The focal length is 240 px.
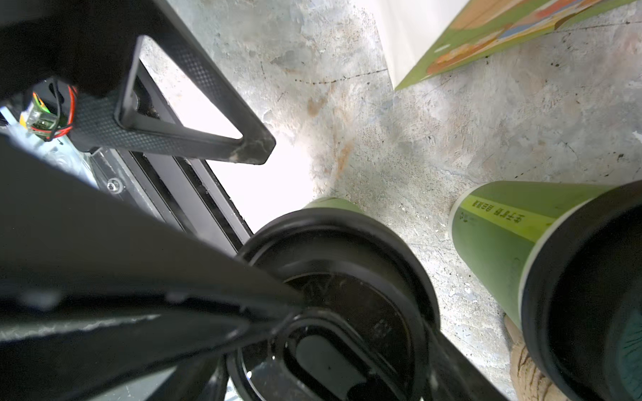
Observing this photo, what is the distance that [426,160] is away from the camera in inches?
7.30

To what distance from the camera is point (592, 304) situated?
3.04 inches

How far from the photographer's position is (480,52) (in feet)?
0.508

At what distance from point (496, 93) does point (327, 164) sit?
5.17 inches

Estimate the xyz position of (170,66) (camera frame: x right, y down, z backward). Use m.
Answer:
(-0.117, -0.097, -0.187)

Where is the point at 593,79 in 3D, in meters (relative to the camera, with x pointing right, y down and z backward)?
(0.191, -0.080, -0.166)

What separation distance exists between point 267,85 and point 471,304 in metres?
0.237

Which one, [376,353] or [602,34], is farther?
[602,34]

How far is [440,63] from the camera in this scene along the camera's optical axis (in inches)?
5.51

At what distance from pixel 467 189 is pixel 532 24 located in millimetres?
101

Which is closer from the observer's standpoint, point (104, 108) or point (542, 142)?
point (104, 108)

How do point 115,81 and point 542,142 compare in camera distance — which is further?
point 542,142

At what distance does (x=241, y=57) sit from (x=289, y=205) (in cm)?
11.2

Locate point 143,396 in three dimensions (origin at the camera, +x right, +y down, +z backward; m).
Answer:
(-0.178, 0.184, -0.245)

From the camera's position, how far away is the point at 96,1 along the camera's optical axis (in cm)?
7.4

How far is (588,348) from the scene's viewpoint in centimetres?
7.8

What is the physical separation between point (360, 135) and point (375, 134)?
1.1 cm

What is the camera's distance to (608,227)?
8.0 cm

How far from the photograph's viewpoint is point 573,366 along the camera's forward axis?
86mm

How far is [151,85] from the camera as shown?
18.9cm

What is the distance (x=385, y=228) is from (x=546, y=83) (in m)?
0.184
